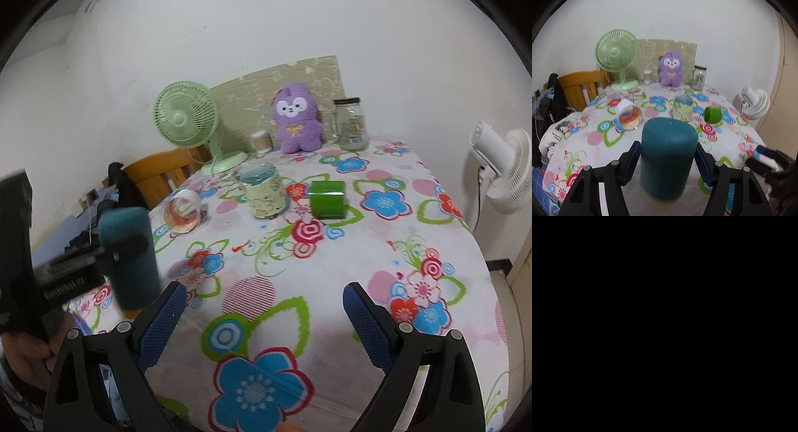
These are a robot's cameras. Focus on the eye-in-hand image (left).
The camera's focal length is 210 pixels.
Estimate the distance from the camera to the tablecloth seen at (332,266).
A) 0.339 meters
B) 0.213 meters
B)
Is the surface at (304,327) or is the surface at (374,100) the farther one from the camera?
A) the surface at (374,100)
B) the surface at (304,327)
A)
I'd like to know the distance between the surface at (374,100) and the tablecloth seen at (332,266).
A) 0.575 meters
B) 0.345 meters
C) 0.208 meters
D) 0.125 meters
A)
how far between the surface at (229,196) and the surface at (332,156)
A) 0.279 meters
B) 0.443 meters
A)
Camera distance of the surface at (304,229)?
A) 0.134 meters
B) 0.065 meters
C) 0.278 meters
C)
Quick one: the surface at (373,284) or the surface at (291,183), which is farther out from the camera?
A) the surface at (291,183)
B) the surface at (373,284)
A)
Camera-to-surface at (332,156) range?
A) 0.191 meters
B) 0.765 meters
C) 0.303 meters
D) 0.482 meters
D)
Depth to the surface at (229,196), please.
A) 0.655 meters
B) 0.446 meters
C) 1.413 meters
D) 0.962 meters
B)
